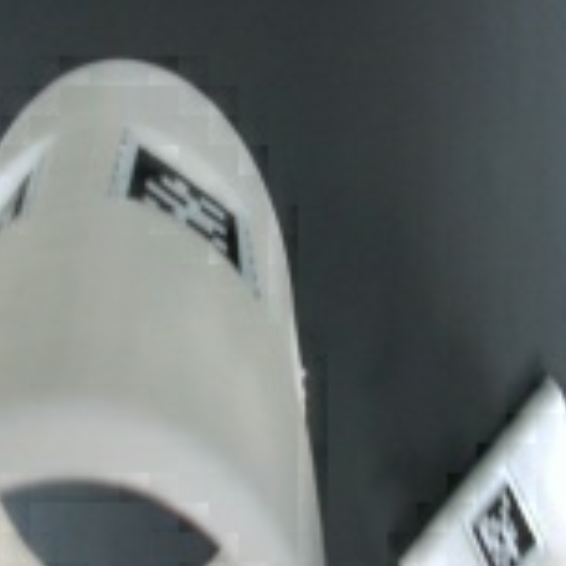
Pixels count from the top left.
pixel (76, 266) distance to camera	11.1 cm
Euclidean pixel (493, 206)–pixel (76, 266)	20.3 cm
farther object (pixel (65, 359) | pixel (158, 13))	pixel (158, 13)
pixel (65, 359) to pixel (158, 13) straight line	16.2 cm
pixel (206, 94) z-depth	24.9 cm
